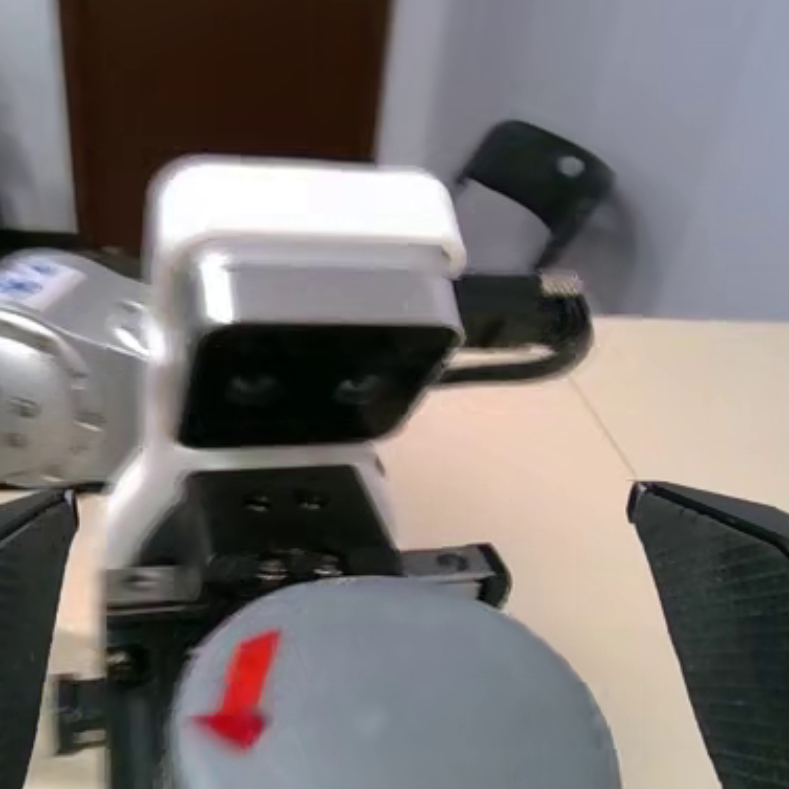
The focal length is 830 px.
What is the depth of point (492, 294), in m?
0.151
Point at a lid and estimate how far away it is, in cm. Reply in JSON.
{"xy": [386, 771], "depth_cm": 7.6}
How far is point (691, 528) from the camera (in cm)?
8.9
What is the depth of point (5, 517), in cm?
8.6
